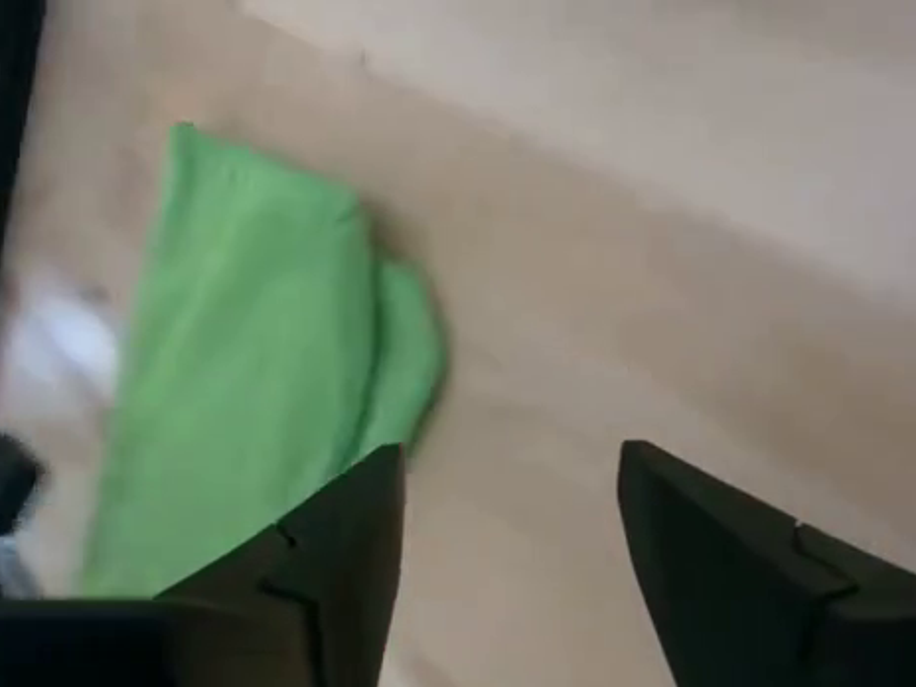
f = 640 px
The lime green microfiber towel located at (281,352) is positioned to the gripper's left.
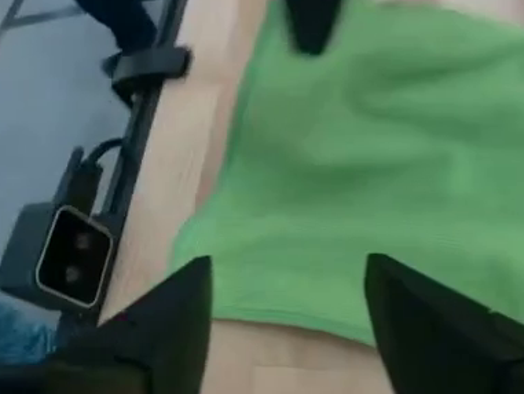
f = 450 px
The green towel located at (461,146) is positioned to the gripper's right.
